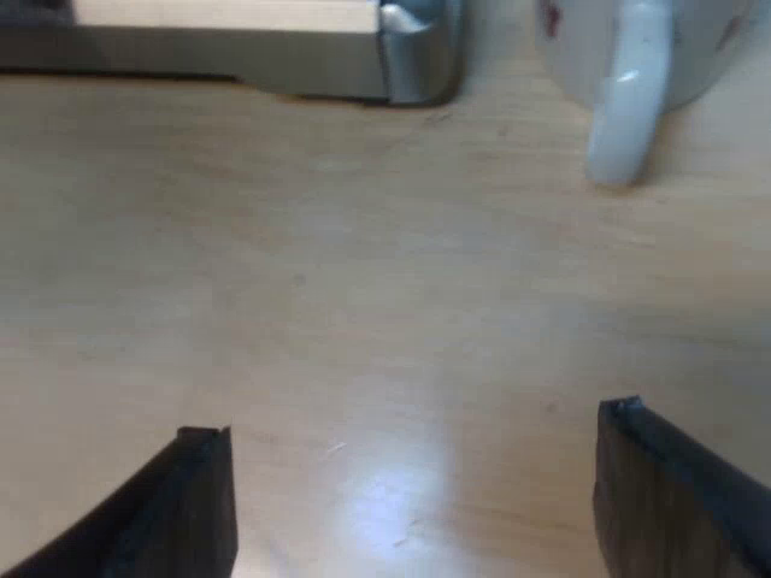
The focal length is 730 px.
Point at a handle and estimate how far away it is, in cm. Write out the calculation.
Pixel: (628, 111)
Endpoints: (604, 85), (664, 98)
Apparent size = sqrt((664 - 604)^2 + (98 - 85)^2) = 61 px
Actual size ≈ 1.8 cm
Depth = focal length * actual size / apparent size = 730 * 1.8 / 61 = 21.5 cm
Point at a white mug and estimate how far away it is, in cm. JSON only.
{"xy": [633, 59], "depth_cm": 22.1}
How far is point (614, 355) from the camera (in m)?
0.28
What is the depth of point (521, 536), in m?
0.28
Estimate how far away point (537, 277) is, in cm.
29.4
